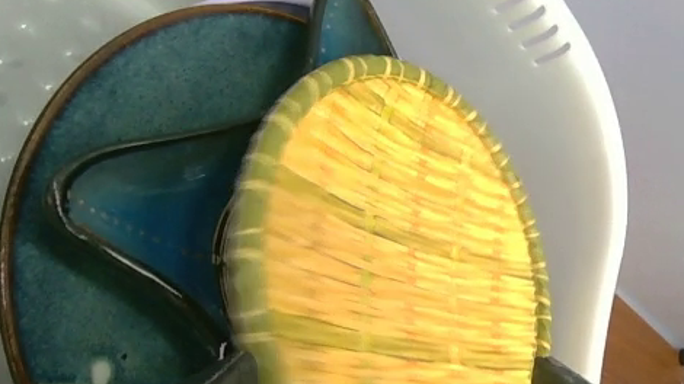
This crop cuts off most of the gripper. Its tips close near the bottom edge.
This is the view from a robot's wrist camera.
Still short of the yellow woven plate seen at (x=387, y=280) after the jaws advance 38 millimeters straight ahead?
Yes.
